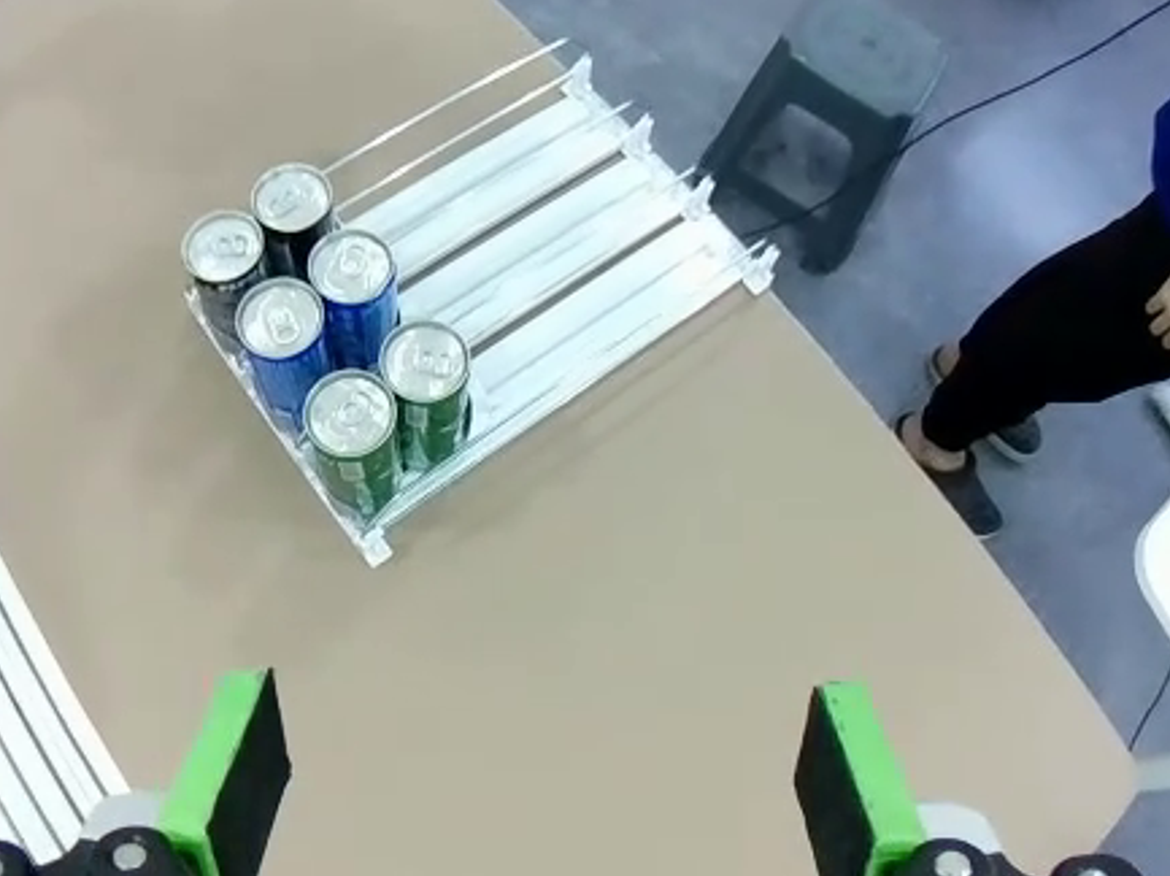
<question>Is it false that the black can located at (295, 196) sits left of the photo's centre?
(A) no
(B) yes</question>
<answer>(A)</answer>
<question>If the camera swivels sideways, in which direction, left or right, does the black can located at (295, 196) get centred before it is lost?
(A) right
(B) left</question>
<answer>(B)</answer>
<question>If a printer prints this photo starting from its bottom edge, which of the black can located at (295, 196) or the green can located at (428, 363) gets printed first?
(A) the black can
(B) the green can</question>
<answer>(B)</answer>
